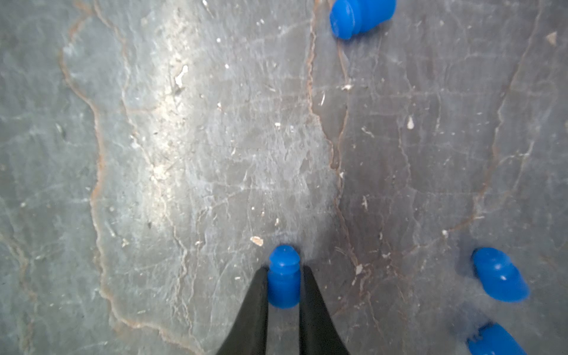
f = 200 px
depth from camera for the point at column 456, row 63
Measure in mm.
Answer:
about 91 mm
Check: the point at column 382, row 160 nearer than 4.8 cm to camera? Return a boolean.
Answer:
false
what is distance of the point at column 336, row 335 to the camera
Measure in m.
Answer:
about 0.063 m
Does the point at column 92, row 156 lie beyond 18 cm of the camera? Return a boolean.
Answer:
false
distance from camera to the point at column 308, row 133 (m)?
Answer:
about 0.090 m
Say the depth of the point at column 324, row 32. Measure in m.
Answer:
about 0.084 m
